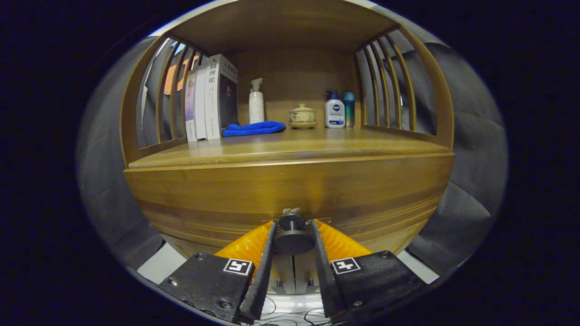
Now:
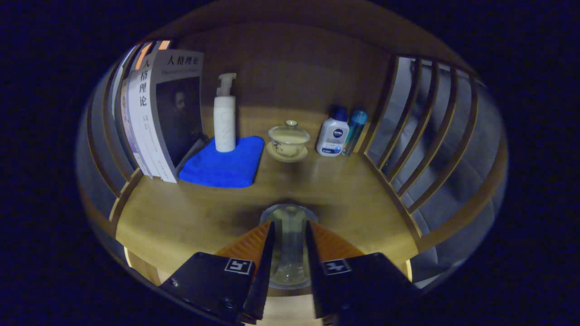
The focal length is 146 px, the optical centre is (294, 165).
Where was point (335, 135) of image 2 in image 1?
[335, 109]
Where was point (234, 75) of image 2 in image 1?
[260, 79]
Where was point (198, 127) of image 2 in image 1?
[235, 117]
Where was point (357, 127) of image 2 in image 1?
[349, 103]
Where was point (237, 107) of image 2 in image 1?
[264, 100]
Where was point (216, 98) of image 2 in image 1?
[250, 94]
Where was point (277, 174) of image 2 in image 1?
[299, 130]
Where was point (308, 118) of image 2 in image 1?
[313, 105]
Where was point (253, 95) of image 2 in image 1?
[273, 94]
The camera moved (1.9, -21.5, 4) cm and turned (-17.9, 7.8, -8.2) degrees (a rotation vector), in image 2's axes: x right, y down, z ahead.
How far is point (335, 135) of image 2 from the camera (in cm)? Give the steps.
Same point in image 1: (335, 109)
Lens distortion: too large to triangulate
Depth by eye ~ 29.0 cm
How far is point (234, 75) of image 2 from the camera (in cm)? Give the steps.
Same point in image 1: (260, 79)
Lens distortion: too large to triangulate
Depth by eye ~ 20.7 cm
